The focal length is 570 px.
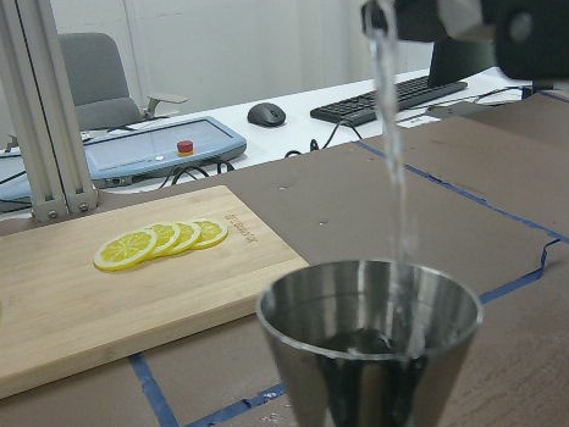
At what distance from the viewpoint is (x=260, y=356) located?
41.8cm

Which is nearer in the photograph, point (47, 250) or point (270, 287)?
point (270, 287)

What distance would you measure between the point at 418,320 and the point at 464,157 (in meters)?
0.65

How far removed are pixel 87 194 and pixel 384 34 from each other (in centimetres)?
57.7

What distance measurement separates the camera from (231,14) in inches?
103.52

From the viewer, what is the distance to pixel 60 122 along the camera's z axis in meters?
0.62

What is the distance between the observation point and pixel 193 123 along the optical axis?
1232 millimetres

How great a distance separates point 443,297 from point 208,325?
333 mm

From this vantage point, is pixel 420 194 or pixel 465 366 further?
pixel 420 194

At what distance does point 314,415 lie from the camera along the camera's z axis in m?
0.12

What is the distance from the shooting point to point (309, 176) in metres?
0.73

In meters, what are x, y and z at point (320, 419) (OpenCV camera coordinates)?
(0.007, 0.042, 0.116)

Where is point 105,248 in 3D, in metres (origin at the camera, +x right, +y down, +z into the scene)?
(-0.166, 0.032, 0.540)

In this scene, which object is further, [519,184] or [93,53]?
[93,53]

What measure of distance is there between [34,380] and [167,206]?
0.852ft

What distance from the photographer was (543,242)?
534 mm

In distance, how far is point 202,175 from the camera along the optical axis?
1027 mm

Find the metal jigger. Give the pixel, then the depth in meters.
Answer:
(369, 361), 0.105 meters
